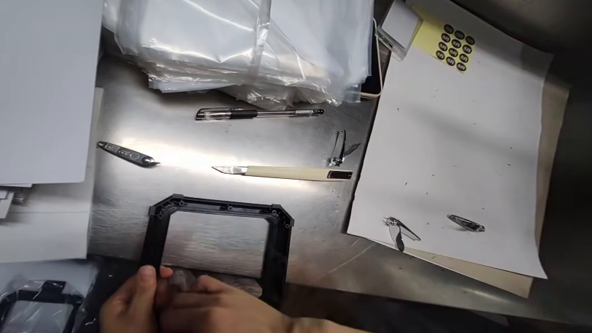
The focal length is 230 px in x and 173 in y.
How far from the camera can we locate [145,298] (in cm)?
14.9

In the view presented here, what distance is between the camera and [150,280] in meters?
0.16

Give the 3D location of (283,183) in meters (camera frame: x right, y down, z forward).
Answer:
(-0.013, 0.024, 0.260)

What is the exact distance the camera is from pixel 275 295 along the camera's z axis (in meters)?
0.23

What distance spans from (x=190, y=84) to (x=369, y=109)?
0.23 m

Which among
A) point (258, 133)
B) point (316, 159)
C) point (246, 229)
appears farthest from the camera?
point (316, 159)

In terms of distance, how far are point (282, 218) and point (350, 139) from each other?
15.5cm

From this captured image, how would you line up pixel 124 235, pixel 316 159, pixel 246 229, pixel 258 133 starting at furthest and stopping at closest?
pixel 316 159
pixel 258 133
pixel 246 229
pixel 124 235

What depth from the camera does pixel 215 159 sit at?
0.729ft

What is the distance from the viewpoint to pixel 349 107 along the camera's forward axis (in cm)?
32.9

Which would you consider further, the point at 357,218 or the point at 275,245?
the point at 357,218

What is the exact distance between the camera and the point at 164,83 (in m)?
0.18

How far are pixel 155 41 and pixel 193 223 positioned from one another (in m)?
0.21

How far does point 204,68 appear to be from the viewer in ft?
0.59

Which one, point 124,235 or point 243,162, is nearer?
point 124,235

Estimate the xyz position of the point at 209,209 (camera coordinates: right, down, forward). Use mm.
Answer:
(-80, 56, 210)

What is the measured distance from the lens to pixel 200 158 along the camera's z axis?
0.21 metres

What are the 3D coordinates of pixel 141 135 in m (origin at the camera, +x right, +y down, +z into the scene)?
(-0.143, -0.041, 0.190)

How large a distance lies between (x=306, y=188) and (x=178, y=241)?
0.15m

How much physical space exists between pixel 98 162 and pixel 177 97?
122 mm

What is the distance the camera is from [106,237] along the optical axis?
0.16 meters

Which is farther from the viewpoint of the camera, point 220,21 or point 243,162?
point 243,162

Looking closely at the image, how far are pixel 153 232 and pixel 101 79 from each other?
21.1 centimetres
